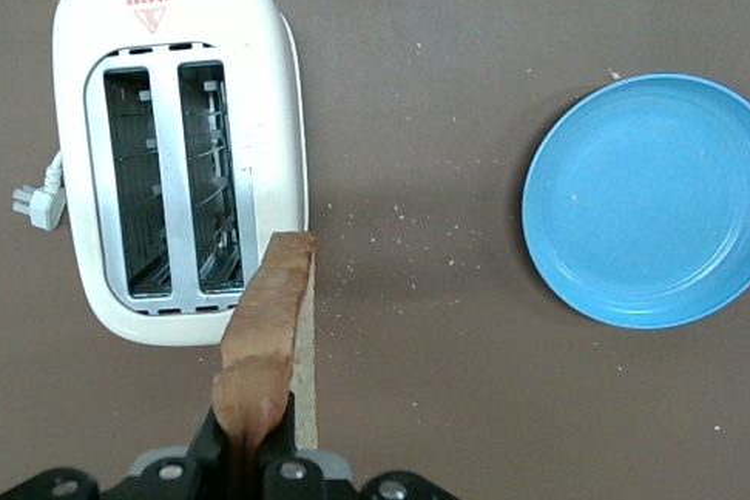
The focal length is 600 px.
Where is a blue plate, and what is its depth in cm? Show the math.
Position in the image: (650, 190)
Edges: (649, 74), (649, 327)
Size in the image = 327 − 74 = 253 px
Physical size ≈ 19.8 cm
Depth = focal length × physical size / size in the image = 600 × 19.8 / 253 = 47.0 cm
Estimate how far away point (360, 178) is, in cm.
48.5
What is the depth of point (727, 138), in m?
0.456
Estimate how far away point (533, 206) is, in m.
0.466
